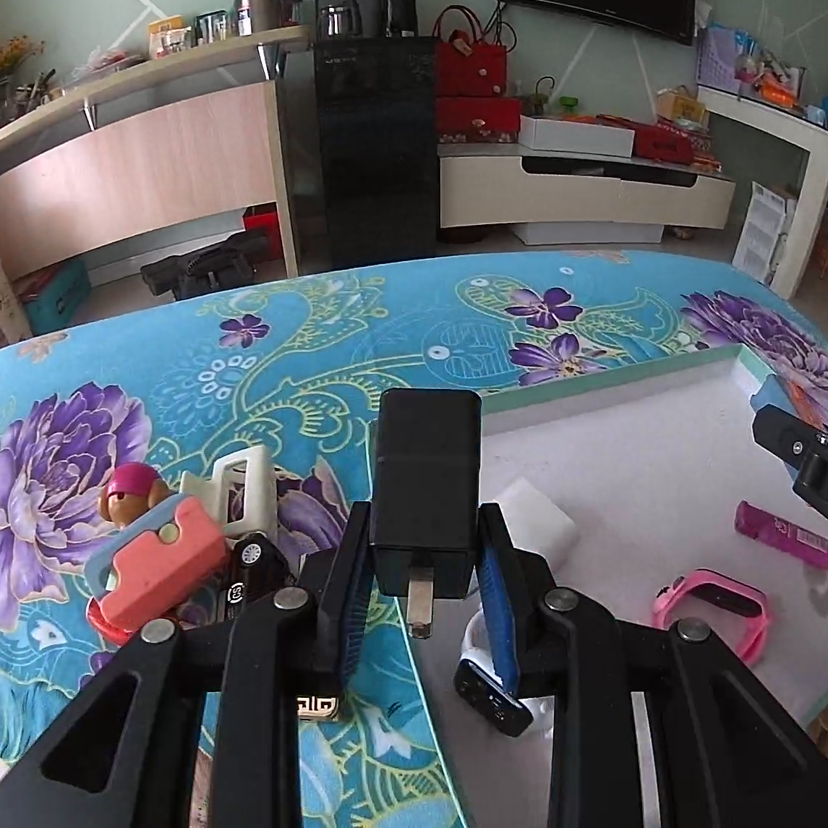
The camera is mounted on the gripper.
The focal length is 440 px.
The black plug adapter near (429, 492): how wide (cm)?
Around 2.6 cm across.
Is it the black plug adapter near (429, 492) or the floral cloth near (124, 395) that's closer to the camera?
The black plug adapter, by the look of it.
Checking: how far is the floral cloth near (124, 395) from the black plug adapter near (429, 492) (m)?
~0.295 m
